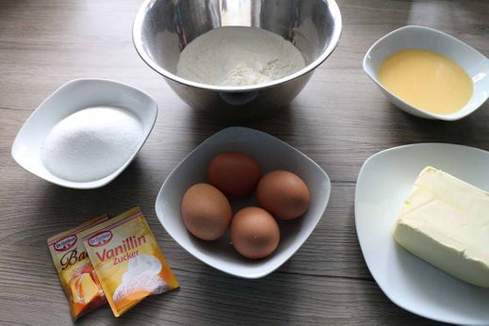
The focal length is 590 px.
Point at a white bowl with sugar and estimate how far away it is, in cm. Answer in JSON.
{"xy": [85, 132], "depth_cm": 60.5}
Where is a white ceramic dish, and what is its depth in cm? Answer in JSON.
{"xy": [267, 163], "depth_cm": 60.8}
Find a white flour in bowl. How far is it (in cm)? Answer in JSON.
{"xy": [238, 57], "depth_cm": 67.4}
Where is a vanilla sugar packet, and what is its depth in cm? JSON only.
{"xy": [127, 260], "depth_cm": 57.0}
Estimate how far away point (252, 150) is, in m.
0.606
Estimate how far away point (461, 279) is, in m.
0.550
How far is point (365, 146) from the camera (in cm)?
65.5
